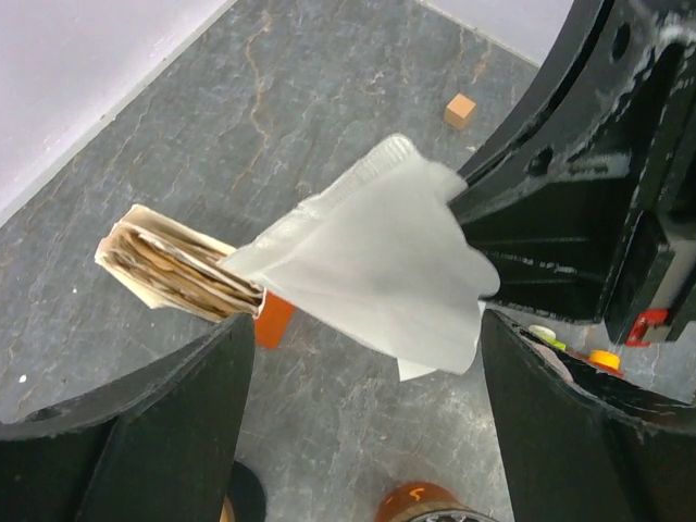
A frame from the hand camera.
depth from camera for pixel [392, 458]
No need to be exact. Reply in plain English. Looking through the camera, pixel [392, 458] is about 17 inches away.
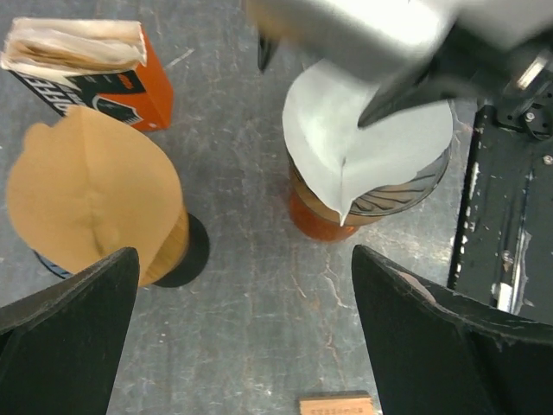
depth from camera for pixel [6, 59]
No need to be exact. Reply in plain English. Looking through the camera, pixel [6, 59] is about 13 inches away.
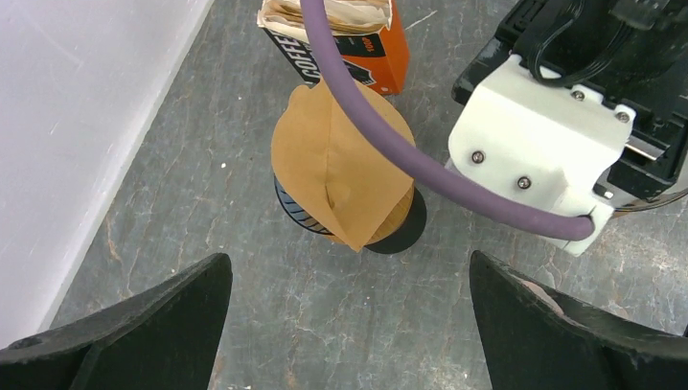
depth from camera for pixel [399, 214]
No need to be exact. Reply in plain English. Looking through the camera, pixel [399, 214] is about 13 inches away.
